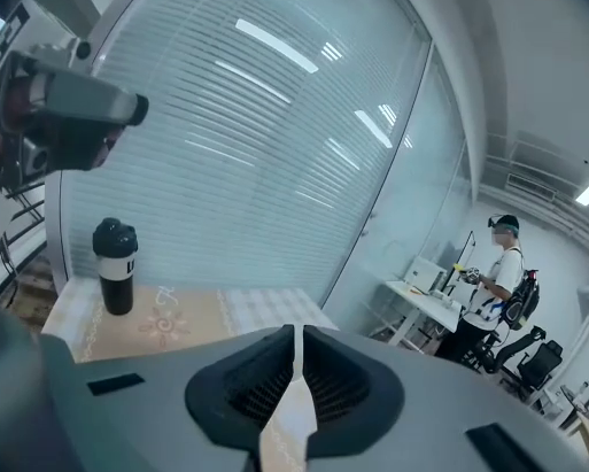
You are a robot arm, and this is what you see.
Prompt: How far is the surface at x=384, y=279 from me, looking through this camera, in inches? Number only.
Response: 50.6

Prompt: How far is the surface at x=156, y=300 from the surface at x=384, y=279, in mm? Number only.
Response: 1429

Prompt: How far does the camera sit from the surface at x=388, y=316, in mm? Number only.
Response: 1971

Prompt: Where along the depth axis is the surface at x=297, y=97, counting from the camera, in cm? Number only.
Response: 44.9

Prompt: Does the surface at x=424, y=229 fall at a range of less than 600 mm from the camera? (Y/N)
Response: N

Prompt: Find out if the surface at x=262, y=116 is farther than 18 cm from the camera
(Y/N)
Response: Y

